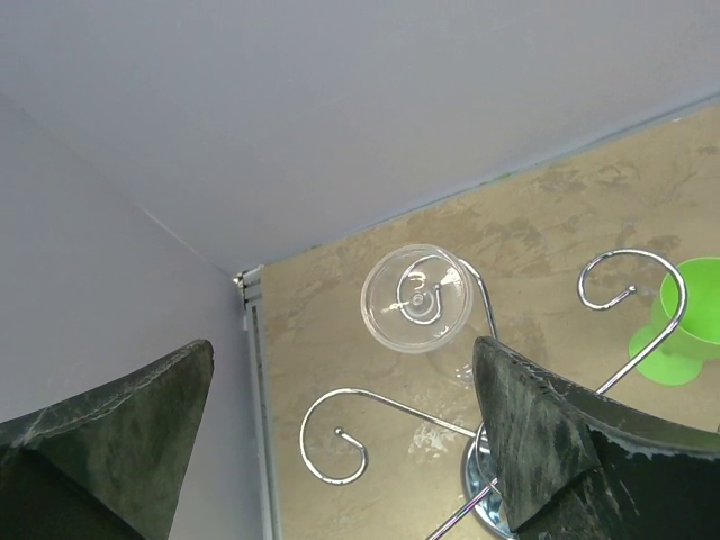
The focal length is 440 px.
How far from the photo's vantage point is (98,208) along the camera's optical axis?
0.523 meters

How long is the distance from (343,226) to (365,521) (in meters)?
0.436

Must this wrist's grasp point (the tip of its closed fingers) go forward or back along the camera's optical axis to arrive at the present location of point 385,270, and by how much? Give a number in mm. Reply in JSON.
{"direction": "forward", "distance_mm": 134}

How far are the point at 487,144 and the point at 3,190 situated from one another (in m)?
0.589

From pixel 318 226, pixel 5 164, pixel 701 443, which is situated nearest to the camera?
pixel 701 443

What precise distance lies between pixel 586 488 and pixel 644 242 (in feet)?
2.005

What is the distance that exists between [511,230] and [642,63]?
0.279 metres

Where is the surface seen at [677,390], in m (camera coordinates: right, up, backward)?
(0.356, -0.133, -0.493)

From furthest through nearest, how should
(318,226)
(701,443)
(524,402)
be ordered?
(318,226), (524,402), (701,443)

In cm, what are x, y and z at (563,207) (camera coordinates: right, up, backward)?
(29.0, 9.7, -63.9)

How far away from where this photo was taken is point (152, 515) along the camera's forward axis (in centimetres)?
10.4

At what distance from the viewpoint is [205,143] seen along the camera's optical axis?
1.805 ft

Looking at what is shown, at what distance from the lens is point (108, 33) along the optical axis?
0.423 meters

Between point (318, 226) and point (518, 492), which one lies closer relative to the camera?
point (518, 492)

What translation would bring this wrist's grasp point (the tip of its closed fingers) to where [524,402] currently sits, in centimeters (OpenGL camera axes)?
(4.5, -0.5, 4.7)

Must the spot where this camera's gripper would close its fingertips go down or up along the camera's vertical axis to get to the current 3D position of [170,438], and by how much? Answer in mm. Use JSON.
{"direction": "down", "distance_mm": 18}

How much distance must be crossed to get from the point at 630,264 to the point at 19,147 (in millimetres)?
724

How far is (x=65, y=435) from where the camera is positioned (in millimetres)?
74

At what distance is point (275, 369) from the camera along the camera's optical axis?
67.1cm

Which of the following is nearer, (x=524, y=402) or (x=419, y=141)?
(x=524, y=402)

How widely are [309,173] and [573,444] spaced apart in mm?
591

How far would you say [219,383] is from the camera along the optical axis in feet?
2.108

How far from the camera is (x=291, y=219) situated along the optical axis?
2.306 feet

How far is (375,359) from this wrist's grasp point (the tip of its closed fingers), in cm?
48.8

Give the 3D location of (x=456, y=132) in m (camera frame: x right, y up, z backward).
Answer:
(0.129, 0.201, -0.621)

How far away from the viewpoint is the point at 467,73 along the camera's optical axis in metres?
0.547

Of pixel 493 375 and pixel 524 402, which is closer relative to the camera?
pixel 524 402
